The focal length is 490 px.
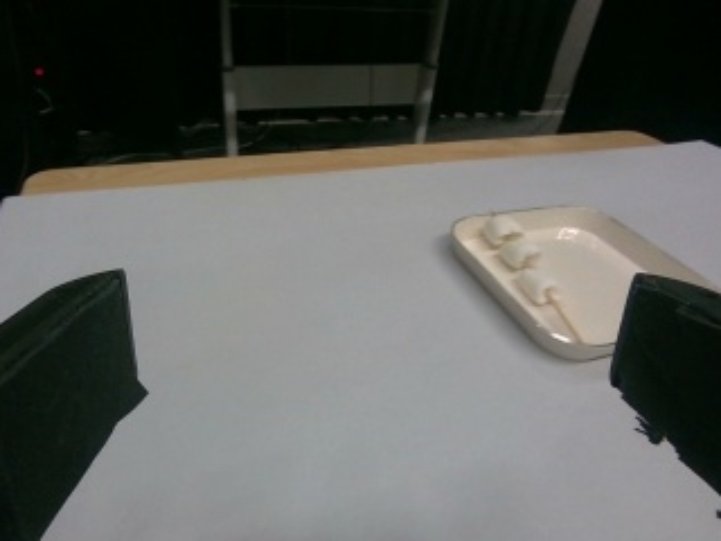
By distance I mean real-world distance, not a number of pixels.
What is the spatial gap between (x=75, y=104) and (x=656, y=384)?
6.531ft

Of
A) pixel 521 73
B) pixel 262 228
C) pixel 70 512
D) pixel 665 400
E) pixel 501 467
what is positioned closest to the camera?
pixel 665 400

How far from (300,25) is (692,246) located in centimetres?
156.9

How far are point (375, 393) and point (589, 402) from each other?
0.119 meters

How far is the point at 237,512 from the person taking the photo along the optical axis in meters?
0.205

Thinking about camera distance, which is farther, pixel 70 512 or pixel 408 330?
pixel 408 330

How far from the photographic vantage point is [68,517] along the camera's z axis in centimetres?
19.5

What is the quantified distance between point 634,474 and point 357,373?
0.472ft

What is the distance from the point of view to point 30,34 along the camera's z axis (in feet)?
4.951

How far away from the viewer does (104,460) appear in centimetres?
21.6

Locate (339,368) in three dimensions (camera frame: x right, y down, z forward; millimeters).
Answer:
(-13, 56, 278)

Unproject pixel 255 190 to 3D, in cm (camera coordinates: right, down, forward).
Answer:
(-9.6, -7.3, 43.9)

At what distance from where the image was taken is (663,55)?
1060 millimetres

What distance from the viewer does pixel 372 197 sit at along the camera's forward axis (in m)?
0.452

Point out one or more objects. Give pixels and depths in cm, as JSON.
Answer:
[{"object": "tray", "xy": [595, 264], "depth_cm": 39.1}]

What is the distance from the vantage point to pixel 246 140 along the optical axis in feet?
6.505

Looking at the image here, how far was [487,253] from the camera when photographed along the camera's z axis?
0.389 metres

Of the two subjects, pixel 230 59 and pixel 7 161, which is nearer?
pixel 7 161
